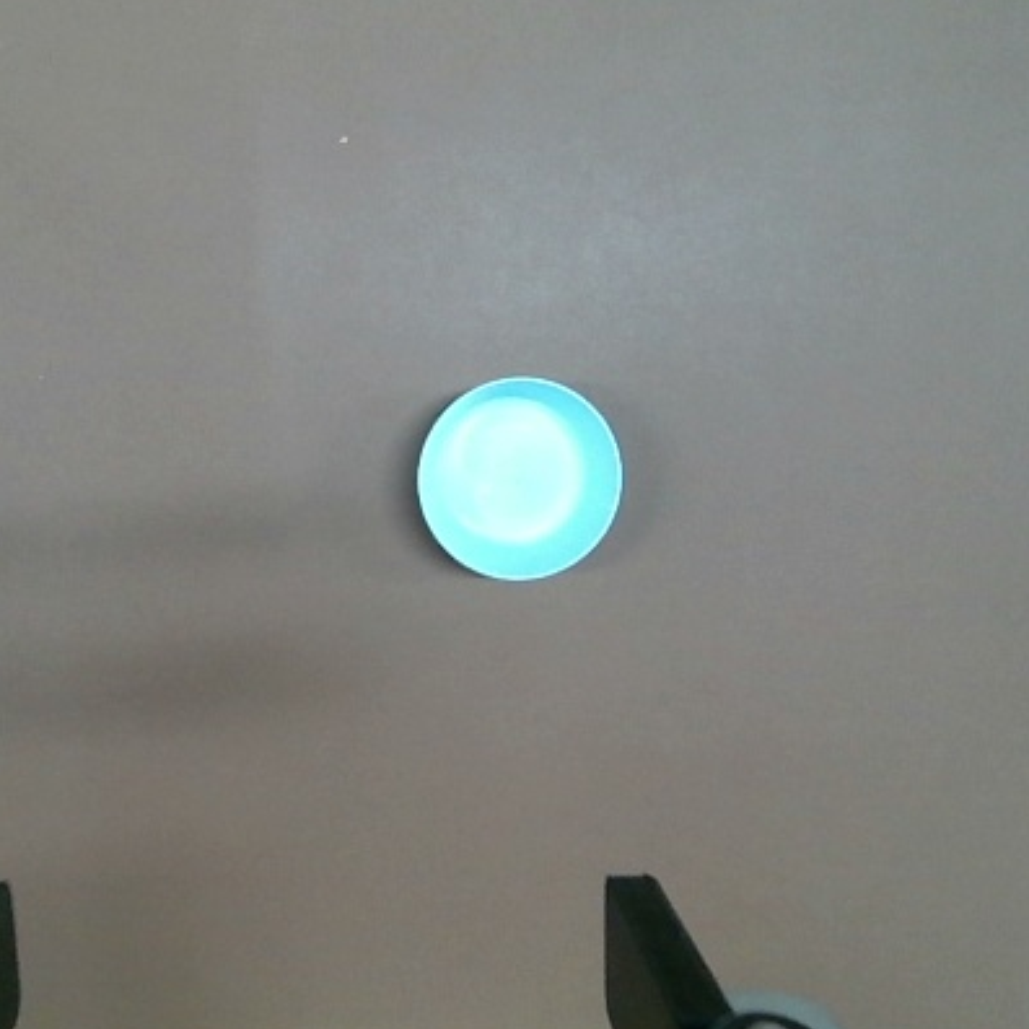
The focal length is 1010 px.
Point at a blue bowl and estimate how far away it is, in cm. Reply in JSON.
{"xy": [517, 467], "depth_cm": 62.9}
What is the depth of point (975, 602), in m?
0.649
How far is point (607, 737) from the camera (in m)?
0.667
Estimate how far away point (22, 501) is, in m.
0.644
